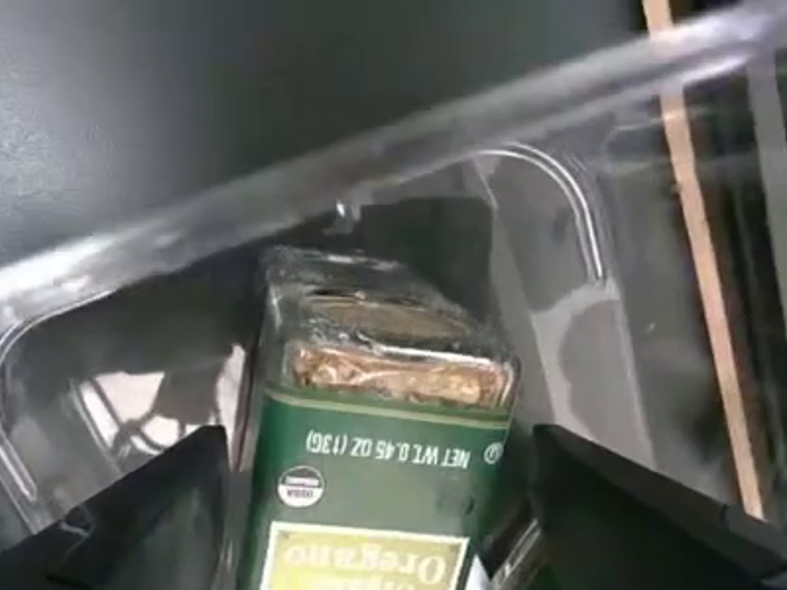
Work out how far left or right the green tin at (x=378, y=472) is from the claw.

Left by 0.4 cm.

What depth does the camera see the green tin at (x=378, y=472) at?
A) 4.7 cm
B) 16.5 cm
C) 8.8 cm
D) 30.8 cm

C) 8.8 cm

